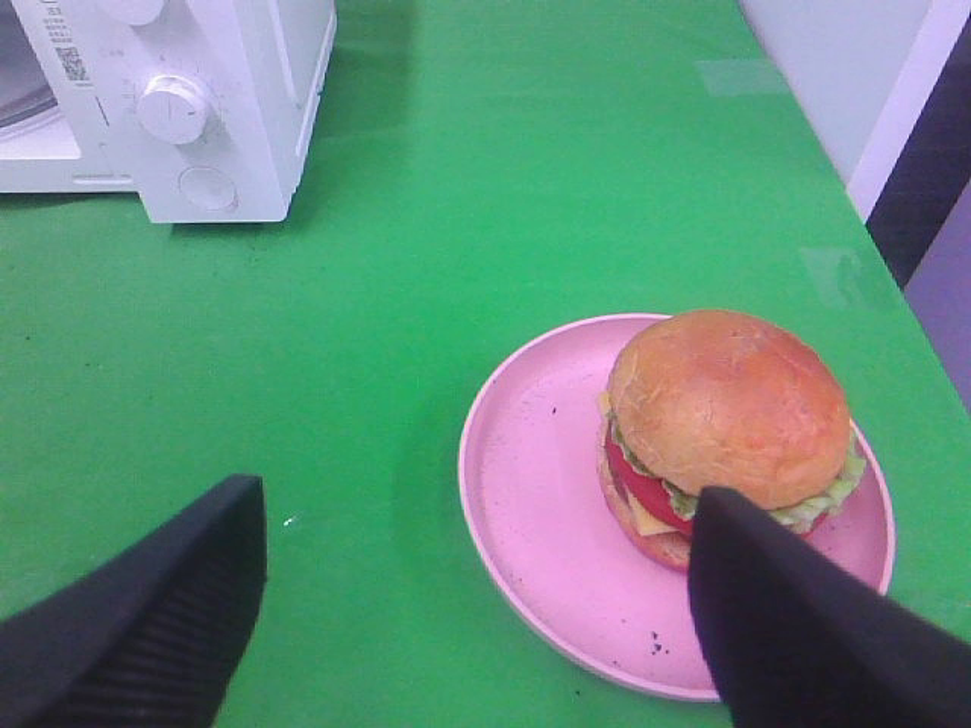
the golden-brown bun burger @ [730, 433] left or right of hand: Right
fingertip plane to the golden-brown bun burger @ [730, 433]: 0.16 m
